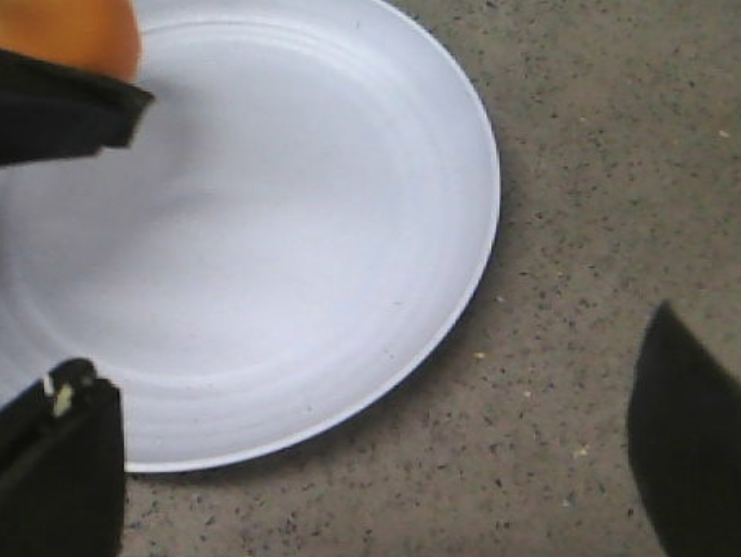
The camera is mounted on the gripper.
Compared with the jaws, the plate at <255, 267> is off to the left.
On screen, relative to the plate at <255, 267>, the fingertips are lower.
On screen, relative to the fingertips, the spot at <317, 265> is higher.
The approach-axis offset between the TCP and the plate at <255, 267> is 0.179 m.
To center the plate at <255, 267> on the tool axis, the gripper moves 0.042 m left and 0.064 m down.
